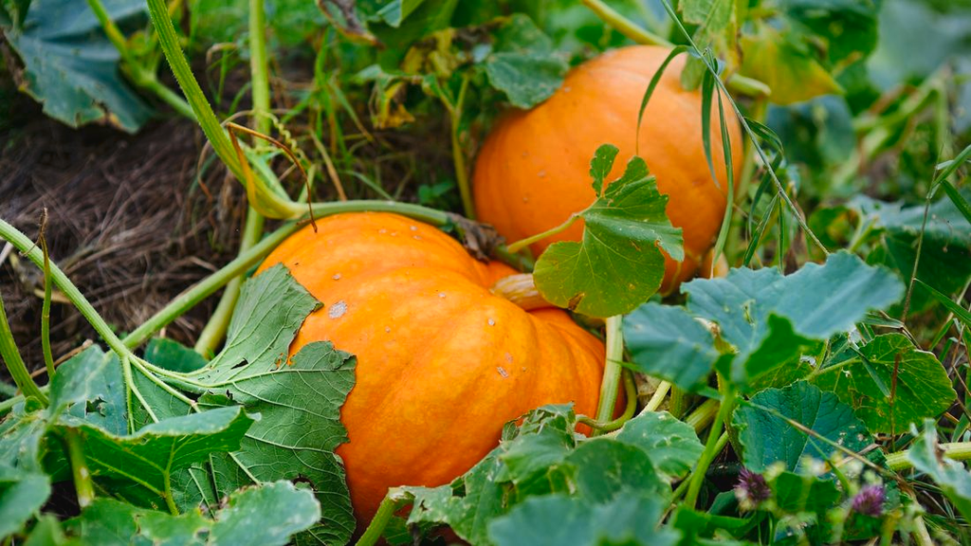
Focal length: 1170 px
1. How long is the large orange pumpkin at pixel 430,350, measured along its longest visible side, in cm? A rough figure will do.
30 cm
2. How wide do my fingers need to spread to hold the pumpkin stem at pixel 521,291, in cm? A rough figure will do.
3 cm
3. The green leaf at pixel 757,319: how long, in cm? A rough figure will do.
19 cm
4. Depth to the green leaf at pixel 757,319, please. Answer in cm. A rough figure will do.
84 cm
